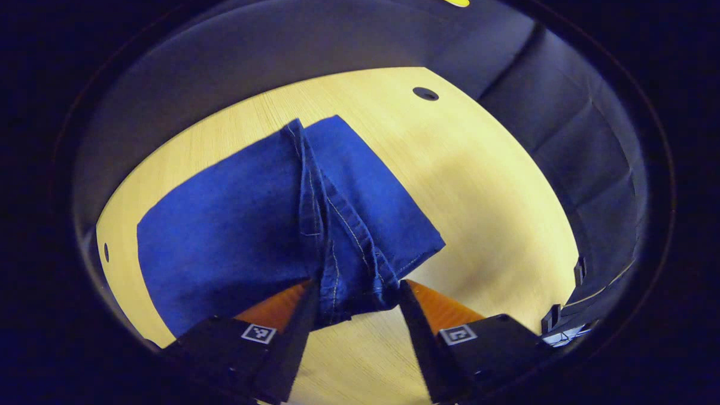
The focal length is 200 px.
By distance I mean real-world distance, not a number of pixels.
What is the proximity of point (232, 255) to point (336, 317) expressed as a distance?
115mm

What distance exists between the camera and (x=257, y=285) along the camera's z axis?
0.139 m

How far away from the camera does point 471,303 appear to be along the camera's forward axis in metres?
0.159

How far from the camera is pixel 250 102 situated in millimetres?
222

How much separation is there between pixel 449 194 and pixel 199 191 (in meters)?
0.293

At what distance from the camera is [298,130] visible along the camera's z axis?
20.4 cm

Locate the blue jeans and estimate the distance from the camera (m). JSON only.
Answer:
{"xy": [230, 223], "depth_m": 0.158}

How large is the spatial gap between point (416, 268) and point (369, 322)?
2.90 inches

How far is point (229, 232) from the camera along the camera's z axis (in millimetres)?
154

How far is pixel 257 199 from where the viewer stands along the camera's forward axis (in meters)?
0.172

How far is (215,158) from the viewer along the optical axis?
0.595 feet

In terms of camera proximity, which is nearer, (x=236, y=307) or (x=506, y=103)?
(x=236, y=307)

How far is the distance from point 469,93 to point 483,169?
1.484ft

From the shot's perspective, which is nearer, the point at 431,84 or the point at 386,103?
the point at 386,103

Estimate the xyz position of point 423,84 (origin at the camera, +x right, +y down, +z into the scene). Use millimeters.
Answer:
(125, -265, 296)

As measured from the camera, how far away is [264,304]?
90mm

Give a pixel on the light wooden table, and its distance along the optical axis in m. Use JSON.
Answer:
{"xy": [488, 192], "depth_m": 0.214}

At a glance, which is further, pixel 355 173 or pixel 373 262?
pixel 355 173

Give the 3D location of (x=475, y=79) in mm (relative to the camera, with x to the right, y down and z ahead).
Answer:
(345, -420, 378)
